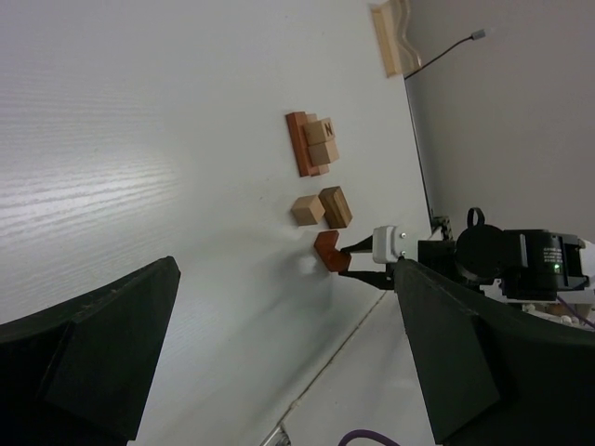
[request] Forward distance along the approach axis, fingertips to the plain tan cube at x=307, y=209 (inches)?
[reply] 9.5 in
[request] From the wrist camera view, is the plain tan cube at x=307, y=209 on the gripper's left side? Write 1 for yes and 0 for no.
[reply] 0
